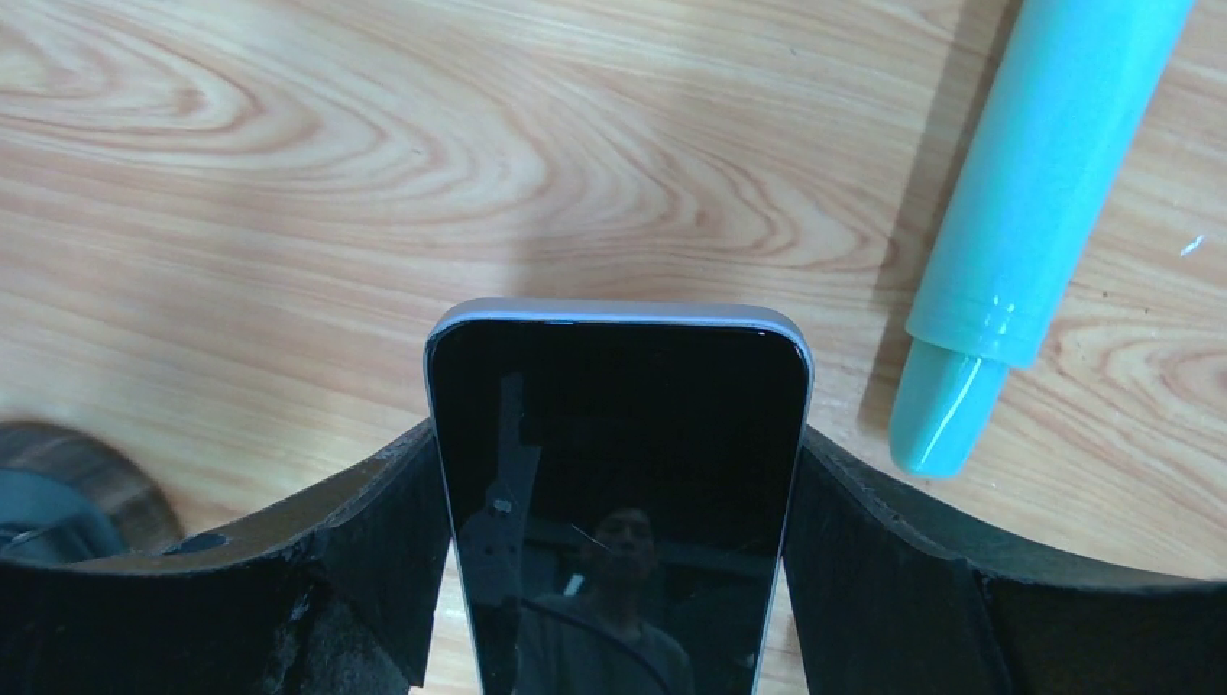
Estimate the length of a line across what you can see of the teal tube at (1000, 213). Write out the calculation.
True span ≈ 3.2 cm
Edge pixels: (955, 193), (1083, 250)
Span in the image = √((1083 − 955)² + (250 − 193)²) = 140 px
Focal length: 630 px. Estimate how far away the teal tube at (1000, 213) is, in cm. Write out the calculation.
Depth = focal length × true span / span in the image = 630 × 3.2 / 140 = 14.4 cm
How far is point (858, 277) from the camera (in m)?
0.179
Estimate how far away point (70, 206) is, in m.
0.181
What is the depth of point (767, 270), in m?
0.179
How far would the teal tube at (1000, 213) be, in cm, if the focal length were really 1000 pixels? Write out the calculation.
Depth = focal length × true span / span in the image = 1000 × 3.2 / 140 = 22.9 cm
